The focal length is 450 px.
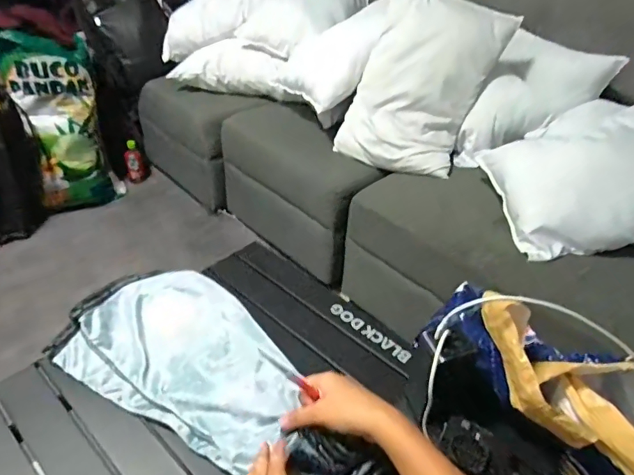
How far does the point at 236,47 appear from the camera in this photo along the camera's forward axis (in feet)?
4.94

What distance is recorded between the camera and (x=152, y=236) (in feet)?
5.11

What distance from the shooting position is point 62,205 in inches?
62.98

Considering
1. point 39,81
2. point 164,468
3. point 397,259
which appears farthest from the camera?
point 39,81

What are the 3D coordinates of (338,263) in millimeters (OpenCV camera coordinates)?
(60, 73, 1282)

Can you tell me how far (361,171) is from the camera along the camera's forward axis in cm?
119.7

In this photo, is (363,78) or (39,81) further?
(39,81)

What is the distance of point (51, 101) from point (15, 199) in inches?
13.61

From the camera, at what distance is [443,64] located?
3.782ft

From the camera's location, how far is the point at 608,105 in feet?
3.78

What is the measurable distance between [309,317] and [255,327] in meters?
0.09

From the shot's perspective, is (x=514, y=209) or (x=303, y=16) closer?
(x=514, y=209)

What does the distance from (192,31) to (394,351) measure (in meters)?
1.41

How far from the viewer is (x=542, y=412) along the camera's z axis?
49.4 cm

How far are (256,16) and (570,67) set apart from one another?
990 millimetres

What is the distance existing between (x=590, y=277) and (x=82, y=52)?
5.401 feet

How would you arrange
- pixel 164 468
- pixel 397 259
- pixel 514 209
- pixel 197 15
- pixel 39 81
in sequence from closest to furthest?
pixel 164 468 → pixel 514 209 → pixel 397 259 → pixel 39 81 → pixel 197 15

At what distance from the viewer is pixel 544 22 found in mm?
1489

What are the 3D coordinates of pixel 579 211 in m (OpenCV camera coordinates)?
(0.540, -0.052, 0.933)

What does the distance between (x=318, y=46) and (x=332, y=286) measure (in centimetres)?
75.1

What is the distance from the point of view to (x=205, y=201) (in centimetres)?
167.5

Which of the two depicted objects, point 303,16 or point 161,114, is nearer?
point 303,16

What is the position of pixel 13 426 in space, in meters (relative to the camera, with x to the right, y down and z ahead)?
(-0.382, 0.237, 0.567)
